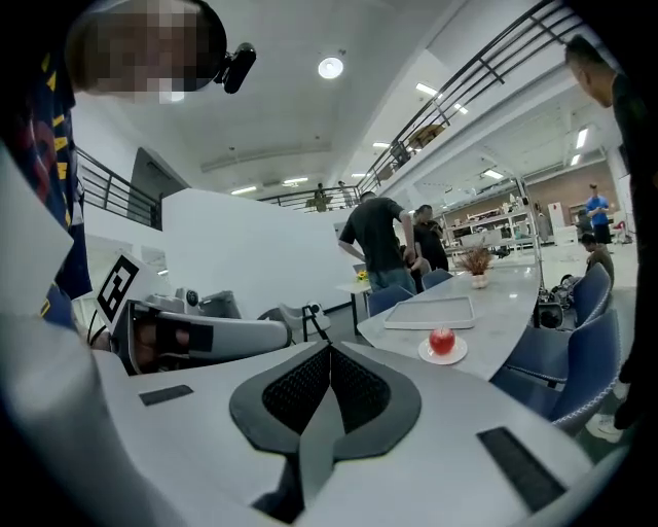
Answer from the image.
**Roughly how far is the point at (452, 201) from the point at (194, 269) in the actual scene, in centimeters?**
490.2 centimeters

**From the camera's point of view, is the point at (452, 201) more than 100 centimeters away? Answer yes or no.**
yes

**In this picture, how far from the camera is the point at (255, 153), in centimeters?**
438.2 centimeters

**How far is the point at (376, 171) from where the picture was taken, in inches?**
159.4 inches

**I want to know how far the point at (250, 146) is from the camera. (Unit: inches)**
157.9 inches

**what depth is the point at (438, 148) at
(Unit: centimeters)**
199.3 centimeters

